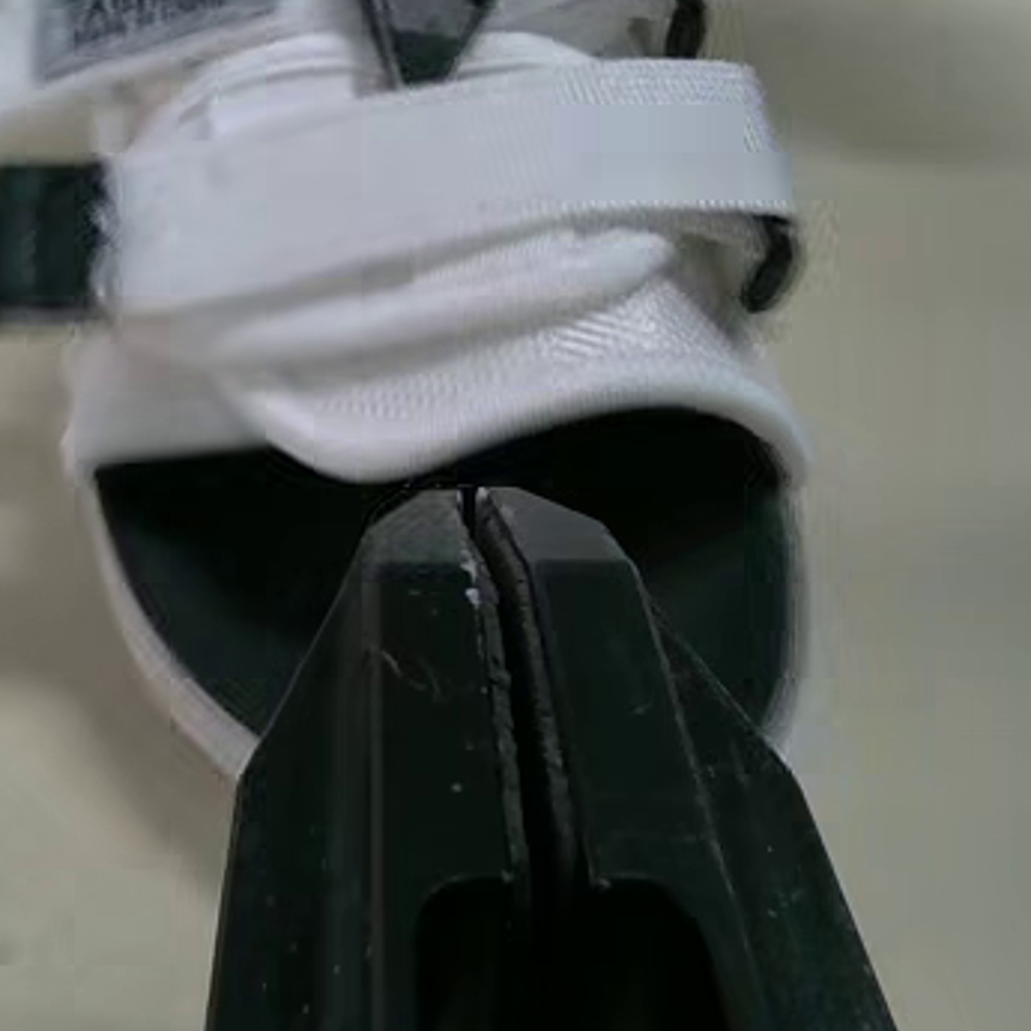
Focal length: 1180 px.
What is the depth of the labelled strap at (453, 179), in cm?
12.6
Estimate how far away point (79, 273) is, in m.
0.124
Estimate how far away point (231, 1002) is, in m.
0.056
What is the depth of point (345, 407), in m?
0.121
